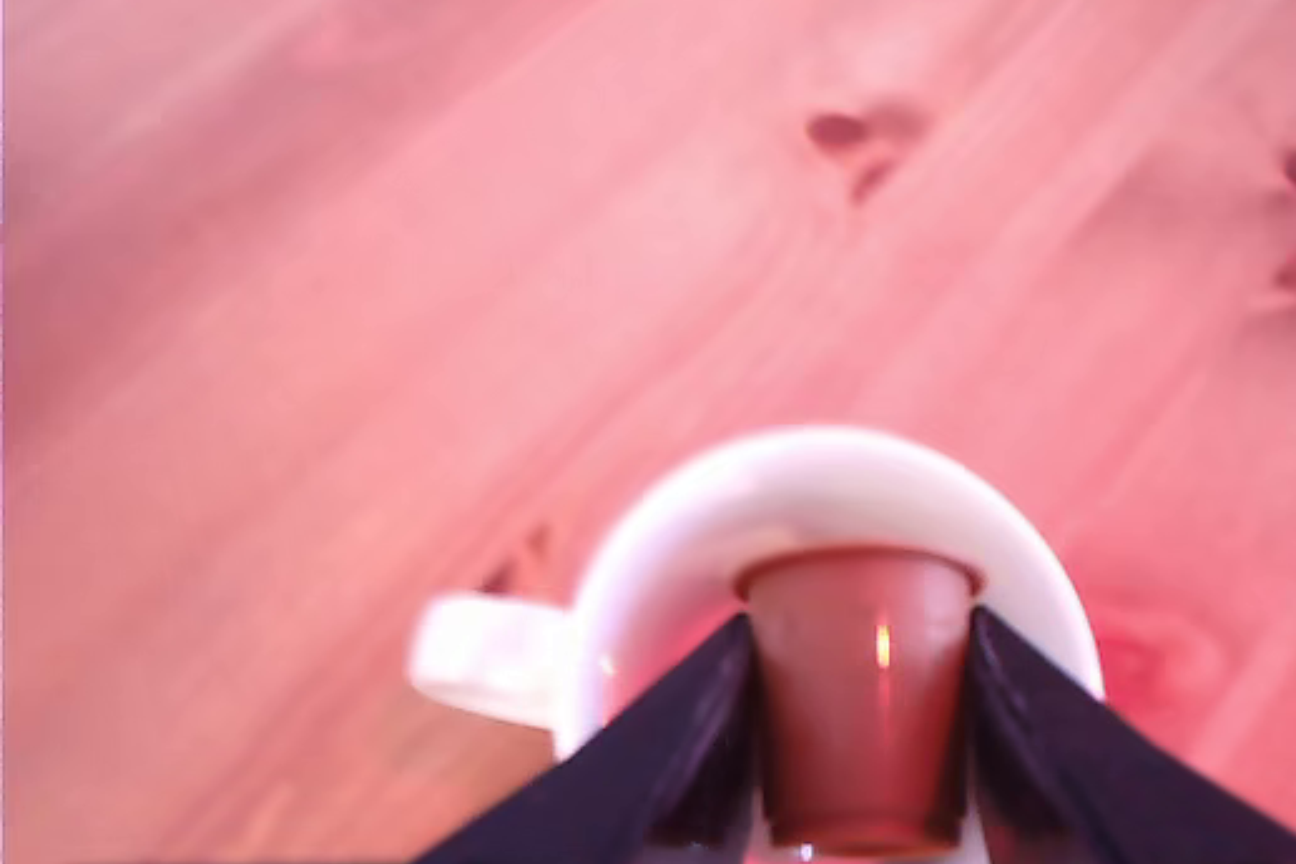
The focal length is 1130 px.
1. Would a depth camera at this viewpoint give the coffee cup a greater depth reading than the reddish-brown coffee capsule at (857, 699)?
Yes.
2. In a depth image where larger numbers mean farther from the camera, which would have the larger value, the reddish-brown coffee capsule at (857, 699) or the coffee cup?
The coffee cup.
